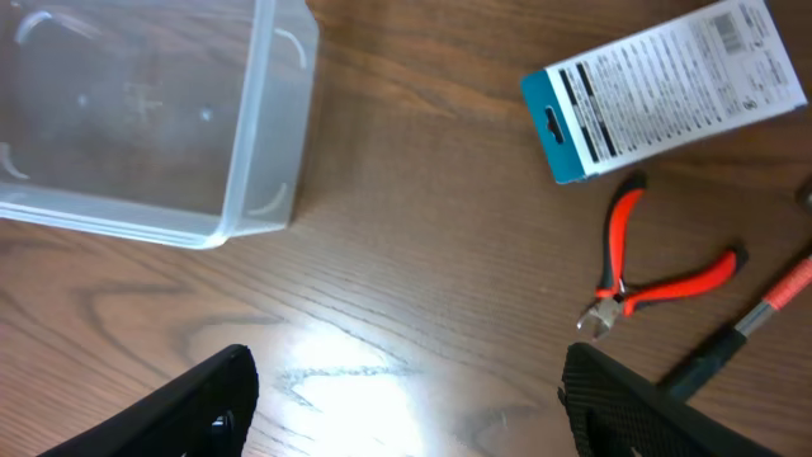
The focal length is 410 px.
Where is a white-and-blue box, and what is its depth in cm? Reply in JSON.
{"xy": [666, 89], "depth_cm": 25.0}
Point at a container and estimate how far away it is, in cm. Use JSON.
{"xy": [141, 116], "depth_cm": 33.7}
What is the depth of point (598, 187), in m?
0.277
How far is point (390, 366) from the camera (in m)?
0.299
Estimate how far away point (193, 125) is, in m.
0.329
